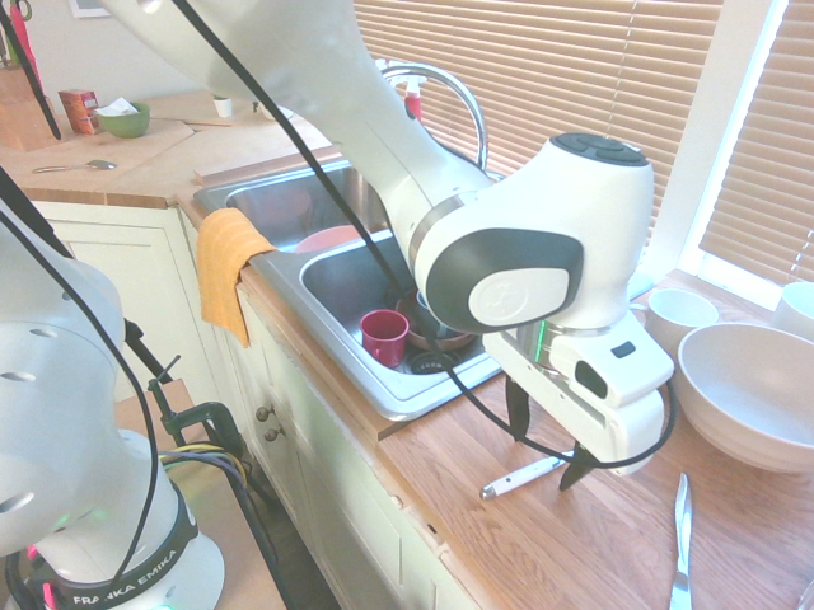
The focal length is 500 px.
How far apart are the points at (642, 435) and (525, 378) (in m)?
0.125
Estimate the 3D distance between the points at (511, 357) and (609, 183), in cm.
22.4
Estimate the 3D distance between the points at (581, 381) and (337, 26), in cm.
29.7
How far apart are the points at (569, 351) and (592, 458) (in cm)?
12.2
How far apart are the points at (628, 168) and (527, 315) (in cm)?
11.4
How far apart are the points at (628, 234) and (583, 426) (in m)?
0.177
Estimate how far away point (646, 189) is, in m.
0.331
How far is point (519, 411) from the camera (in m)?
0.545
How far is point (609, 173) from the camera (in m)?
0.319
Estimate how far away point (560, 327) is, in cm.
38.8
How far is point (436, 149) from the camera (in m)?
0.405
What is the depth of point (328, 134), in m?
0.366
